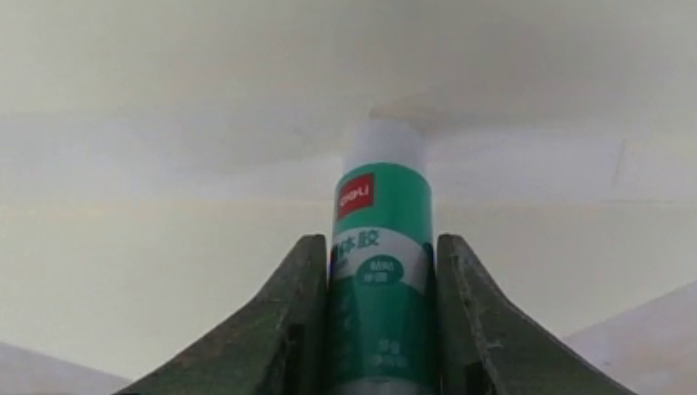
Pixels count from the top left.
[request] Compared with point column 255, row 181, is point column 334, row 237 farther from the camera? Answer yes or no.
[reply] No.
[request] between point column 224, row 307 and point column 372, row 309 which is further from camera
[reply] Point column 224, row 307.
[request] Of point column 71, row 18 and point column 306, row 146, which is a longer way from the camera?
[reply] Point column 306, row 146.
